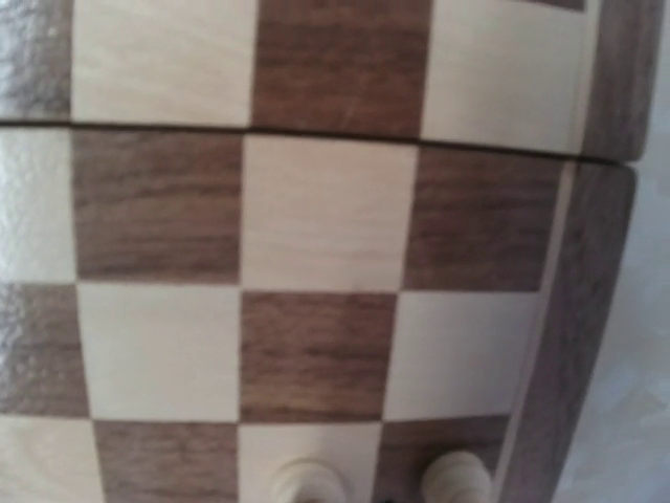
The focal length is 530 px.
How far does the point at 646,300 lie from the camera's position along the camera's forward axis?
0.14m

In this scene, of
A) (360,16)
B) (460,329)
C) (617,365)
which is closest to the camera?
(360,16)

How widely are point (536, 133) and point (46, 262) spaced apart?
0.10 m

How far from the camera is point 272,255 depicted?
97 millimetres

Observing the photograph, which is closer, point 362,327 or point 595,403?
point 362,327

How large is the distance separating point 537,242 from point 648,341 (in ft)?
0.26

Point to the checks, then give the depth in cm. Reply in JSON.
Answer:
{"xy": [325, 210], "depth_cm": 9.6}

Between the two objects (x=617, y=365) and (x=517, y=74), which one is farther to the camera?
(x=617, y=365)

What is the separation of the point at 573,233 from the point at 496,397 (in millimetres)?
40

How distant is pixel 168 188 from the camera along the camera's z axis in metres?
0.09

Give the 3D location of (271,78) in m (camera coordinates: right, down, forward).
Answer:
(-0.010, -0.029, 0.088)

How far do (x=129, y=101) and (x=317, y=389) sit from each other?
6.5 centimetres

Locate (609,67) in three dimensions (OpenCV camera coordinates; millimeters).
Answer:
(55, -36, 96)

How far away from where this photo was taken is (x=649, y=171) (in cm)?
13.3

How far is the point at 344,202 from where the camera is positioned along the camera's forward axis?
3.78 inches

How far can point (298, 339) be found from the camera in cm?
10.3

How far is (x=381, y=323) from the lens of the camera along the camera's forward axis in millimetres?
104

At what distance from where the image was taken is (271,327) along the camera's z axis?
3.99 inches
